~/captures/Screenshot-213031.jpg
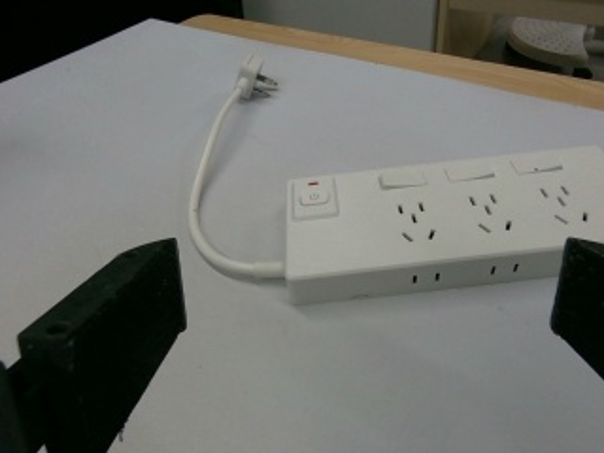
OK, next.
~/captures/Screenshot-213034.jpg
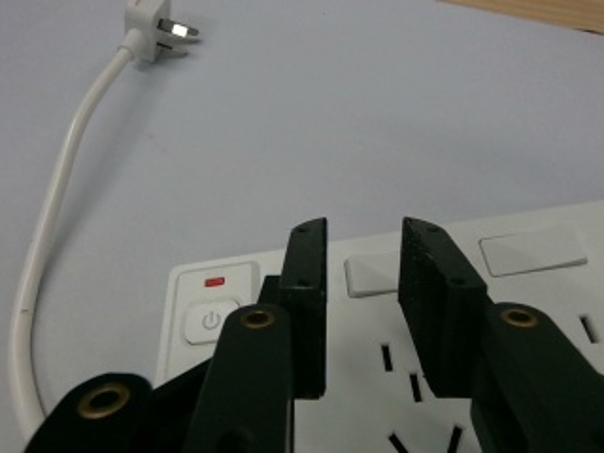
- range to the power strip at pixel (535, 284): 11.9 centimetres
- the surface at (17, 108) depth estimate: 26.7 centimetres
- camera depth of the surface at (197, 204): 19.4 centimetres
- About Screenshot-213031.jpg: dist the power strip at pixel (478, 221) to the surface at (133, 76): 43.9 centimetres
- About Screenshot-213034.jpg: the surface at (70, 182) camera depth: 21.9 centimetres
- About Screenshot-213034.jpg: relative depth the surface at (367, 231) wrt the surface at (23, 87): -11.1 centimetres
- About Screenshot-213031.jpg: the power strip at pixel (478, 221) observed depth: 23.1 centimetres
